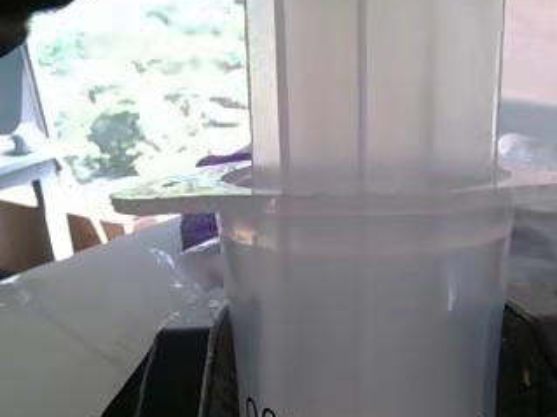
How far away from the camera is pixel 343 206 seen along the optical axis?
0.244 ft

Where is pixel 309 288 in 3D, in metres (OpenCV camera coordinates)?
(0.004, 0.009, 0.077)

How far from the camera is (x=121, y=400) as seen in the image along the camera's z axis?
0.07m

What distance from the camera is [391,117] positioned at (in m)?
0.07

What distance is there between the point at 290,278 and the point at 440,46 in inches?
1.16

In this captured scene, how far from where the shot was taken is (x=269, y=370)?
81 mm

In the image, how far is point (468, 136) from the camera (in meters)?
0.08

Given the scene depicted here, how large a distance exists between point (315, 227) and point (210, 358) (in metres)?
0.02

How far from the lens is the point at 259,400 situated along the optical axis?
83 mm

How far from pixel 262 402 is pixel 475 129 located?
4.0cm

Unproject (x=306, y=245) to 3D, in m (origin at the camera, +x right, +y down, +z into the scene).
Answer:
(0.003, 0.004, 0.076)

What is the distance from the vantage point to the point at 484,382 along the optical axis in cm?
8.1

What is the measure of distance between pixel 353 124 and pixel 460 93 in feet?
0.04

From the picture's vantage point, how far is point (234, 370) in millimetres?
87

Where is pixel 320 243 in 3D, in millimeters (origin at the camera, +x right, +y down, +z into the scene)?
(5, 4, 76)

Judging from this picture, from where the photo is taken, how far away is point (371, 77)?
0.07 meters

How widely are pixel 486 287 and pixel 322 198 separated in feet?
0.07
